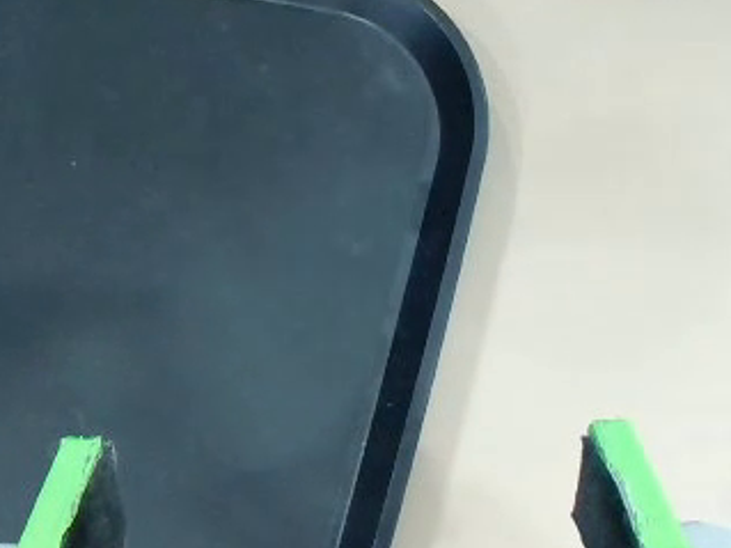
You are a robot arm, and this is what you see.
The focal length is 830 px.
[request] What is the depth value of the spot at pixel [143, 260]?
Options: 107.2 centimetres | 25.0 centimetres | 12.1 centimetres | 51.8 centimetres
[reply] 25.0 centimetres
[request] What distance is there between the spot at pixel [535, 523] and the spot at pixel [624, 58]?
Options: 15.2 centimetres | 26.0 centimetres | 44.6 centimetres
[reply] 15.2 centimetres
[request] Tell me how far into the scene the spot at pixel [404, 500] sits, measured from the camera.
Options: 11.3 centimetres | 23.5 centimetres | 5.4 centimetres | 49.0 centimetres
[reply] 23.5 centimetres
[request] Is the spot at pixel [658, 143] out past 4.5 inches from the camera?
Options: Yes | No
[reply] Yes
